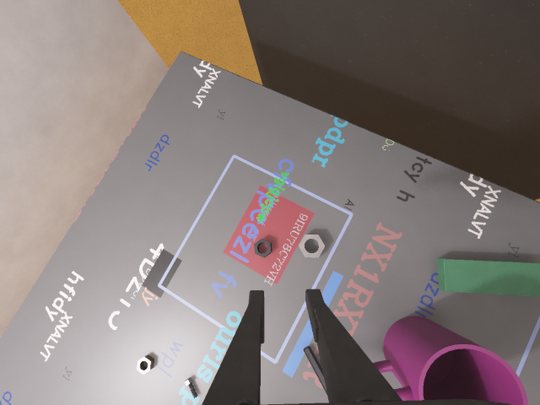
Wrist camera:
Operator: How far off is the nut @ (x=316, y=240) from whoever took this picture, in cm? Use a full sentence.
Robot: The estimated depth of the nut @ (x=316, y=240) from the camera is 32.3 centimetres.
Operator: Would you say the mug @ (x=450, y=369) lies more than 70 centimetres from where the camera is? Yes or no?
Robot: no
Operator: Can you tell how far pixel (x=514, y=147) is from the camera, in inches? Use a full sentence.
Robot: Pixel (x=514, y=147) lies at roughly 19.1 inches from the camera.
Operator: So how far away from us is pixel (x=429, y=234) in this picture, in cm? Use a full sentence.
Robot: Seen from the camera, pixel (x=429, y=234) lies at a depth of 31.9 centimetres.
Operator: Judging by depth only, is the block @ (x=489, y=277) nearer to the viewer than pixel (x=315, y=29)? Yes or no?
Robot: yes
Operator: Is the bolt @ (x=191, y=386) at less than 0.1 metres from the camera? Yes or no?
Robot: no
